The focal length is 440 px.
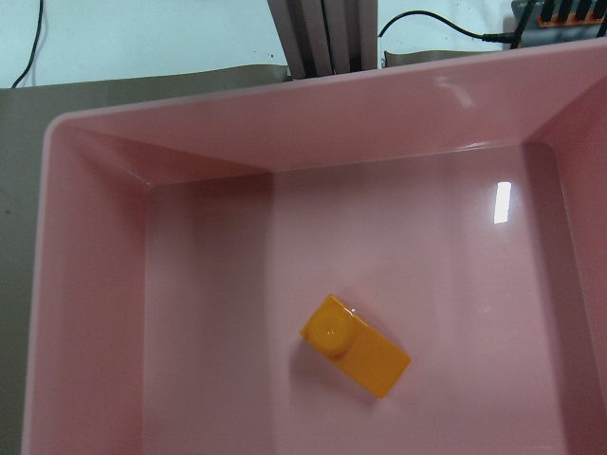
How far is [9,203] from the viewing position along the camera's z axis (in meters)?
0.37

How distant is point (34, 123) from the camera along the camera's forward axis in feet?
1.26

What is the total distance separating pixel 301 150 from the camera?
0.993 feet

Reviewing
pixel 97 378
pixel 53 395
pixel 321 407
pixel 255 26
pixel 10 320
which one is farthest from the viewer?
pixel 255 26

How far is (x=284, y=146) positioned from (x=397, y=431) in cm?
20.0

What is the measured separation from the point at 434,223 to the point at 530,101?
0.314 ft

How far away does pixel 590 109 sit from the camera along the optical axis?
0.26 meters

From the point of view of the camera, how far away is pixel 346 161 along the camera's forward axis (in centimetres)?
32.2

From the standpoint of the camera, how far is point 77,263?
10.25 inches

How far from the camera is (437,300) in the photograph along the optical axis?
0.965ft

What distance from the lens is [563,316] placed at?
11.02 inches

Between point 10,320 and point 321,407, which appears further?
point 10,320

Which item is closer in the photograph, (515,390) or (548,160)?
(515,390)

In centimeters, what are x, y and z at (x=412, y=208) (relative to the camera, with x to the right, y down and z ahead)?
(7.6, -1.3, 31.1)

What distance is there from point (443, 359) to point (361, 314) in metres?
0.06

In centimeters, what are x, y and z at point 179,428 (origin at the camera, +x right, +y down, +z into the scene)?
(-8.6, 14.0, 30.1)

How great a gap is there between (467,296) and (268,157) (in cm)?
16.5

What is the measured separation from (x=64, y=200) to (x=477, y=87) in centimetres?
24.3

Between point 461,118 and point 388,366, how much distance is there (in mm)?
159

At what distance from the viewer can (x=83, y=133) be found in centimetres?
26.5

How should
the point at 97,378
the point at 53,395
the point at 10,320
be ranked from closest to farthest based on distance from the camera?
the point at 53,395, the point at 97,378, the point at 10,320

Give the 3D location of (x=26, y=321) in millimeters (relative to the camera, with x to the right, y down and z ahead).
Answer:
(-217, 75, 341)

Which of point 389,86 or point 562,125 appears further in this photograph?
point 562,125
